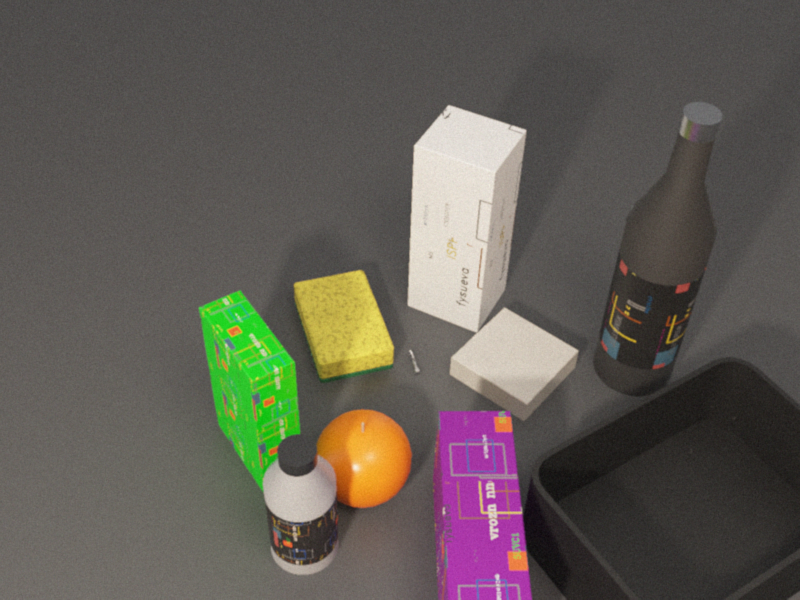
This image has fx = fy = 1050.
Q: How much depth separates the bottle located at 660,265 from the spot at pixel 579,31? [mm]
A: 572 millimeters
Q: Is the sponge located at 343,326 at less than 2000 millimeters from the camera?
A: Yep
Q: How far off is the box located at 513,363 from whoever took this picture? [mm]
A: 990 millimeters
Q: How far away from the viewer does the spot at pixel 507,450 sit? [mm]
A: 829 millimeters
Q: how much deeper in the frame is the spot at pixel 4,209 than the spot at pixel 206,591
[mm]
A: 317 millimeters
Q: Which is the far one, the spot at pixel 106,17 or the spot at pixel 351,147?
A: The spot at pixel 106,17
